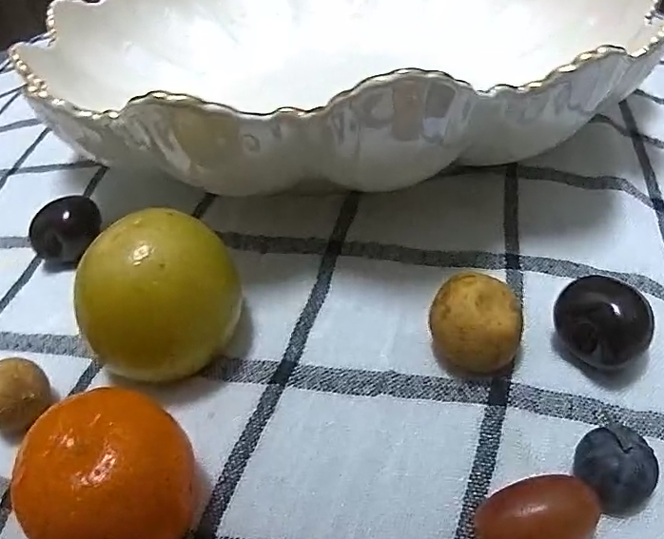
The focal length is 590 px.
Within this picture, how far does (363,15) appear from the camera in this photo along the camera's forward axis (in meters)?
0.340

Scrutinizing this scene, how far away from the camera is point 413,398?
0.150m

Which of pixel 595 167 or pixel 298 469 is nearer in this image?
pixel 298 469

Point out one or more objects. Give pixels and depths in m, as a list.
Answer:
- small brown longan [14, 394]: 0.147 m
- blueberry [615, 468]: 0.117 m
- scalloped white bowl [274, 138]: 0.158 m
- yellow-green round fruit [157, 294]: 0.143 m

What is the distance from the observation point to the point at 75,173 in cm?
25.8

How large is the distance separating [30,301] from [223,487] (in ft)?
0.378

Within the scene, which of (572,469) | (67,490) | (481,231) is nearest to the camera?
(67,490)

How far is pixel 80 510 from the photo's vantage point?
10.5cm

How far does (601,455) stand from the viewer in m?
0.120

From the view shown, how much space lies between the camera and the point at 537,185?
8.43 inches

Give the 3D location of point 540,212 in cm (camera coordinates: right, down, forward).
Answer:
(7.4, -2.3, 20.3)

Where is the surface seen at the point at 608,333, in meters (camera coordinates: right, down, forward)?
(0.071, 0.014, 0.140)

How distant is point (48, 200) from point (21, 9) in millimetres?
812

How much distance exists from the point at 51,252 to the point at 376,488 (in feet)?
0.490

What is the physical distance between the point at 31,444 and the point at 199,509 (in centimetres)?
4.5

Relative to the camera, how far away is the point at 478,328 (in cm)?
14.5

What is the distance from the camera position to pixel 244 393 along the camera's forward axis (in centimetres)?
15.8

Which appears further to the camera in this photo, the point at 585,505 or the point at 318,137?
the point at 318,137
